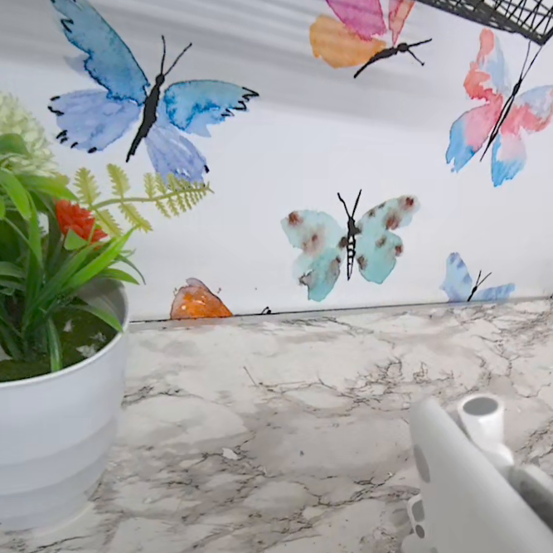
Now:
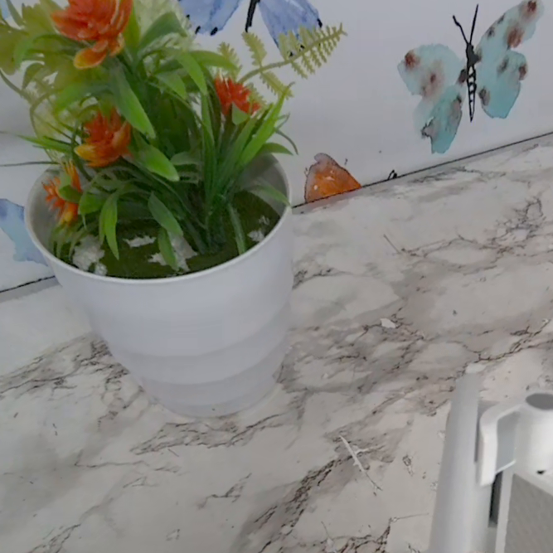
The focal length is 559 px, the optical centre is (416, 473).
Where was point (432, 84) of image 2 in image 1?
[313, 243]
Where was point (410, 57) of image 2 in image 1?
[294, 216]
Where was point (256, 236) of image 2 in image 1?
[86, 351]
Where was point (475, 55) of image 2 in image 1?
[356, 228]
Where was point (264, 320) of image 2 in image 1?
[74, 438]
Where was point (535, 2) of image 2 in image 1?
[412, 199]
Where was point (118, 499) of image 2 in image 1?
out of view
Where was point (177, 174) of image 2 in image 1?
out of view
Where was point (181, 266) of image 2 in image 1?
out of view
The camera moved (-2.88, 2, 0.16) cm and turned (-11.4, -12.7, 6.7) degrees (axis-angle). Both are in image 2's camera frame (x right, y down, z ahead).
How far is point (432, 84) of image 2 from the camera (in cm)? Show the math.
Match in image 1: (313, 243)
Lens distortion: small, but non-square pixels can throw off triangulation
Depth by eye ≈ 49.8 cm
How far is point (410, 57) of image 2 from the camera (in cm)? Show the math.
Match in image 1: (294, 216)
Lens distortion: small, but non-square pixels can throw off triangulation
Depth by eye ≈ 47.2 cm
